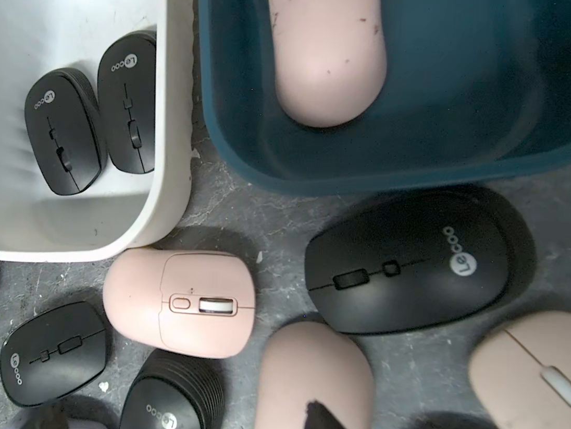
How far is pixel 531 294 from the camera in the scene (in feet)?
0.666

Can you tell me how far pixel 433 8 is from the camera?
22.2cm

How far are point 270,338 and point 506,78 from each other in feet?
0.570

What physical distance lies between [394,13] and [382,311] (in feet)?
0.510

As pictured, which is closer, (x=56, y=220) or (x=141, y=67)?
(x=141, y=67)

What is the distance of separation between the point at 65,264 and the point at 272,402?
183 mm

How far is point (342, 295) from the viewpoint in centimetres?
19.4

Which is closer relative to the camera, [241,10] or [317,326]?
[317,326]

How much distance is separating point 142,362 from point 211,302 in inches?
3.21

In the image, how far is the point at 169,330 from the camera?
0.192 meters

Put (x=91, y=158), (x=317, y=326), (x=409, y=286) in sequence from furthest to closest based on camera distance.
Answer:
(x=91, y=158) > (x=317, y=326) > (x=409, y=286)

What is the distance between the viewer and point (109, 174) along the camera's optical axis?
24.3 centimetres

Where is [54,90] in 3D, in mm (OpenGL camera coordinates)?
(-169, 87, -225)

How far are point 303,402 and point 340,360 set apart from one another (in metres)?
0.028

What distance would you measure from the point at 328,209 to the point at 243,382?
111 millimetres

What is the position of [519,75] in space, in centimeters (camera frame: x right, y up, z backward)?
(10.9, 6.3, -21.1)

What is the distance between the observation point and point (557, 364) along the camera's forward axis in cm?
18.1

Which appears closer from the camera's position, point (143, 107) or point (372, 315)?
point (372, 315)

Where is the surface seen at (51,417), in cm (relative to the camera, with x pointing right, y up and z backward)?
(-5.5, -4.6, -7.2)

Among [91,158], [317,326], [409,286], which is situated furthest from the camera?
[91,158]

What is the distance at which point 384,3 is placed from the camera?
227 mm

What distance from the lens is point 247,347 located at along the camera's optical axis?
21.8 centimetres

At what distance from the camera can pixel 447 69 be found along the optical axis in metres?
0.217
